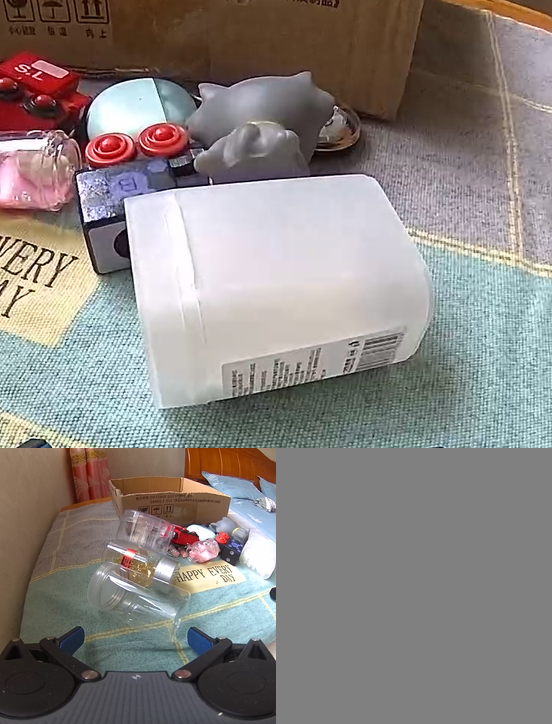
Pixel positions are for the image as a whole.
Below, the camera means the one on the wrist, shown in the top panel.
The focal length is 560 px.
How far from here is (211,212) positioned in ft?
0.549

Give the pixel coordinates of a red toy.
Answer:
[26,100]

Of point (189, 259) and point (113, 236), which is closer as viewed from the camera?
point (189, 259)

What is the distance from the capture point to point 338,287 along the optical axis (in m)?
0.152

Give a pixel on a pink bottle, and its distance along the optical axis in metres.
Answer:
(18, 176), 0.206 metres

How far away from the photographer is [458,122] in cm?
29.5

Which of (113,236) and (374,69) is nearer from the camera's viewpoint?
(113,236)

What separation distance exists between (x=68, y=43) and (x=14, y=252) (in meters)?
0.143

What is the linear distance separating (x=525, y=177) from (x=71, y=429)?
0.772 feet

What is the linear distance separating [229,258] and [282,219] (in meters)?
0.023

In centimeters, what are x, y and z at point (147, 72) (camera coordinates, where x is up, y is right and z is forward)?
(8.4, -6.8, 29.1)

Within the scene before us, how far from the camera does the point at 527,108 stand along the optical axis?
1.051ft

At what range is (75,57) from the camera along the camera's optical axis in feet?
0.963

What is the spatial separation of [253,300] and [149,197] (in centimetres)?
4.8

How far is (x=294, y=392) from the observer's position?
16.7 centimetres

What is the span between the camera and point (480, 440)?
6.28 inches

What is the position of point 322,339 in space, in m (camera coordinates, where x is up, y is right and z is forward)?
(-0.031, 0.013, 0.148)

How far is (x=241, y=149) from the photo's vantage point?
0.612 feet

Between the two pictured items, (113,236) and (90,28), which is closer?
(113,236)

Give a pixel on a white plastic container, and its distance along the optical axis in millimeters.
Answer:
[280,285], 150 millimeters
